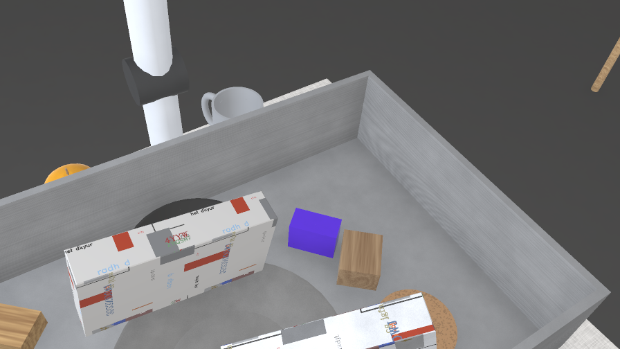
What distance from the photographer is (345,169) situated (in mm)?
787

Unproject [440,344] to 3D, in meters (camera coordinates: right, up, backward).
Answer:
(0.145, -0.189, -0.611)

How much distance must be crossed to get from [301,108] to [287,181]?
0.11 metres

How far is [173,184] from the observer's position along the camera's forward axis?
0.68 meters

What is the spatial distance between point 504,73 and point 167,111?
174.8 cm

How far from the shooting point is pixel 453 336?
2.030 ft

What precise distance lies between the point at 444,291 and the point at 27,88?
1697 mm

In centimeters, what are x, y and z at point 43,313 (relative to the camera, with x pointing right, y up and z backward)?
(-29.6, -15.4, -60.8)

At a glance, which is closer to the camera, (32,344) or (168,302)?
(168,302)

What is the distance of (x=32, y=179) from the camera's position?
5.241 ft

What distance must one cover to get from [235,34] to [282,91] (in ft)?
1.27

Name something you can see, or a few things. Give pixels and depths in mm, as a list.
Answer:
- block [314, 233]: 655 mm
- box [169, 261]: 469 mm

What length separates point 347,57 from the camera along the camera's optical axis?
210.9 cm

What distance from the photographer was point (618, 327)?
4.594 feet

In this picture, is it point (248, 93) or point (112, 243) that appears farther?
point (248, 93)

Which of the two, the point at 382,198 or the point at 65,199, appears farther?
the point at 382,198

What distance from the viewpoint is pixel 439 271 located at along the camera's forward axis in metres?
0.68

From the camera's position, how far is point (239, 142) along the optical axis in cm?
69.4
